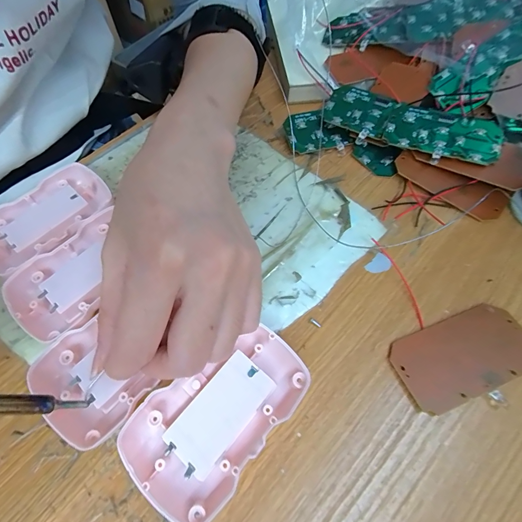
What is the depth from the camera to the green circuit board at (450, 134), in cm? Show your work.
Edges: (384, 124), (501, 146)
Actual size parallel to the image plane ≈ 8.5 cm
Size in the image = √((501 - 384)² + (146 - 124)²) = 119 px
Focal length ≈ 320 px
Distance = focal length × actual size / size in the image = 320 × 8.5 / 119 = 22.9 cm
